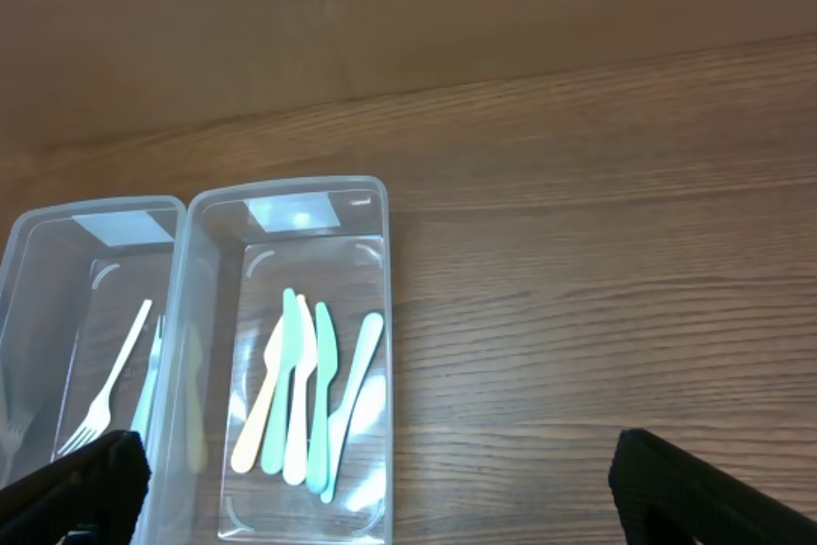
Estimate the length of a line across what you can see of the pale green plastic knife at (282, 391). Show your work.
Real span ≈ 16.7 cm
Edges: (271, 474), (296, 297)
Apparent span = sqrt((296 - 271)^2 + (474 - 297)^2) = 179 px
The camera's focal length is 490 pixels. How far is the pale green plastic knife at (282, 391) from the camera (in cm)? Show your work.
Depth = focal length * real span / apparent span = 490 * 16.7 / 179 = 45.7 cm
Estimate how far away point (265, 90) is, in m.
0.572
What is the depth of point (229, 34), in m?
0.497
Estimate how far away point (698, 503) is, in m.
0.070
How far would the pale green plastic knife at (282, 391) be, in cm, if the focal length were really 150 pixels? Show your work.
Depth = focal length * real span / apparent span = 150 * 16.7 / 179 = 14.0 cm
